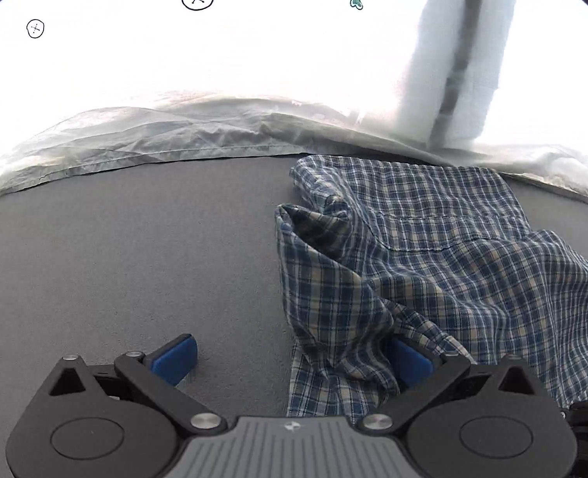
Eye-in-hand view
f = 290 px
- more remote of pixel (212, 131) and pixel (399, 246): pixel (212, 131)
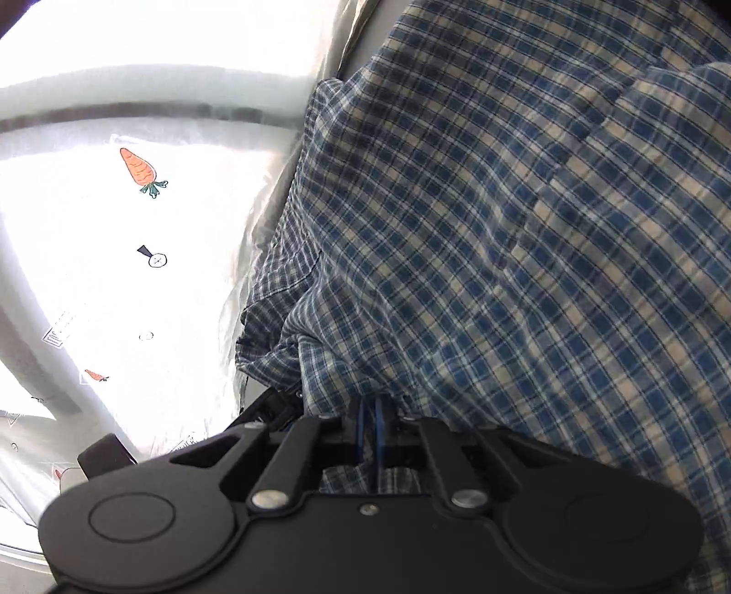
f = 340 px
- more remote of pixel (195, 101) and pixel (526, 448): pixel (195, 101)
